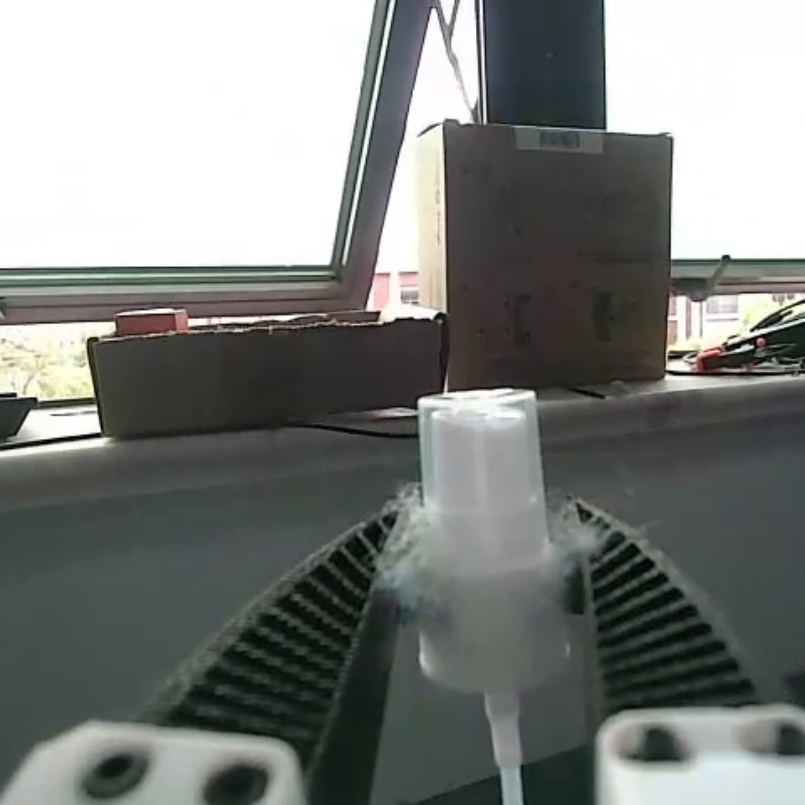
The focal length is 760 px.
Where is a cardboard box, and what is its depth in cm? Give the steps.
Pixel: (542, 222)
Opposite edges: (420, 255), (669, 255)
Apparent size = 669 - 420 = 249 px
Real size ≈ 19.2 cm
Distance = focal length × real size / apparent size = 760 × 19.2 / 249 = 58.6 cm
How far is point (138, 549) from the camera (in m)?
0.417
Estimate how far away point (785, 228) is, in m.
1.201
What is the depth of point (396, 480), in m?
0.474
